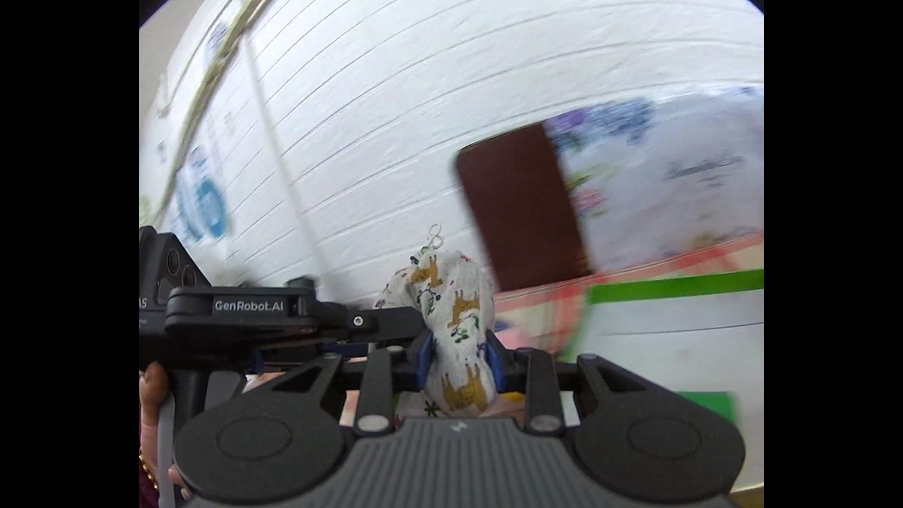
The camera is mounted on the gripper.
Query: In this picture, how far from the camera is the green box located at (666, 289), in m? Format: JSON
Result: {"value_m": 0.231}
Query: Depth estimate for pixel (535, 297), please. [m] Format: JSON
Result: {"value_m": 0.429}
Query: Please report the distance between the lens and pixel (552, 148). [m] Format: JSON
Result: {"value_m": 0.371}
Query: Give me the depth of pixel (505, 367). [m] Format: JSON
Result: {"value_m": 0.096}
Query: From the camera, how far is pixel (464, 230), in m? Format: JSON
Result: {"value_m": 0.488}
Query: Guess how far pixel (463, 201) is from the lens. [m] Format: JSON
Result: {"value_m": 0.464}
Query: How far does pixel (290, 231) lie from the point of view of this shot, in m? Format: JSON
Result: {"value_m": 0.601}
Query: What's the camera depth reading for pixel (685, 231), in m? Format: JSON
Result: {"value_m": 0.353}
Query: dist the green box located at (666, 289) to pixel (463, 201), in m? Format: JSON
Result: {"value_m": 0.332}
